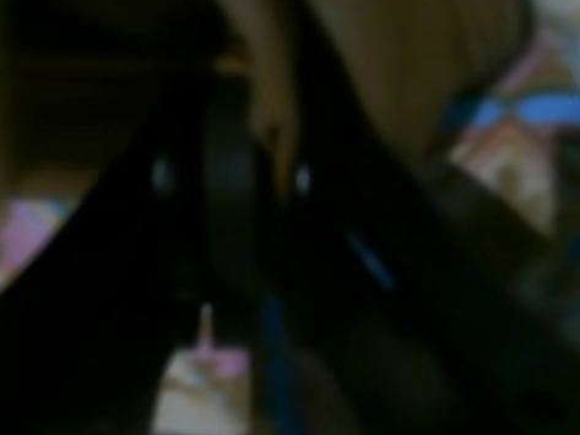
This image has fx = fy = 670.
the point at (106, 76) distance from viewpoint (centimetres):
11.3
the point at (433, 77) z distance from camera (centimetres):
10.3
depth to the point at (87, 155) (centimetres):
11.6
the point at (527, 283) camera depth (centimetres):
11.8
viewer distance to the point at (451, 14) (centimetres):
10.1
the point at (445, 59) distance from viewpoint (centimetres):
10.3
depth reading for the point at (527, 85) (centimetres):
11.0
